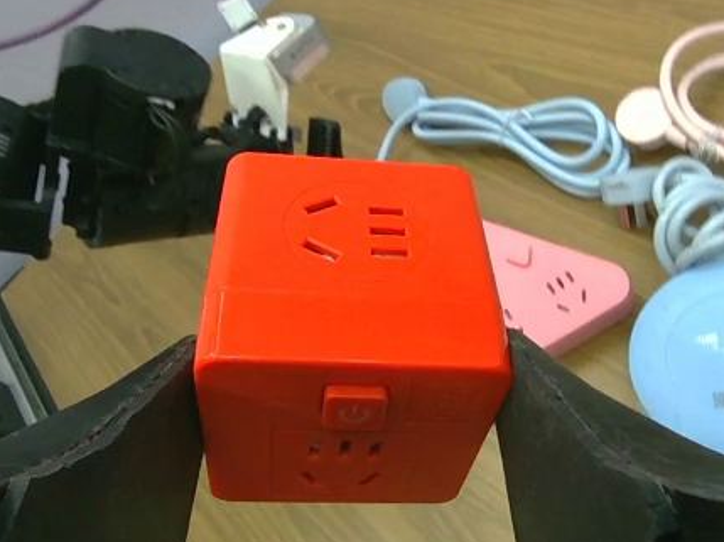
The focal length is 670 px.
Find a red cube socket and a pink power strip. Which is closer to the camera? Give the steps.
Red cube socket: pixel (353, 373), depth ~ 12.0 cm
Pink power strip: pixel (561, 292), depth ~ 38.3 cm
Depths: 12.0 < 38.3
Closer to the camera: red cube socket
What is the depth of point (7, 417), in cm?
61.1
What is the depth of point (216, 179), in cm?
38.0
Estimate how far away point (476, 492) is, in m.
0.382
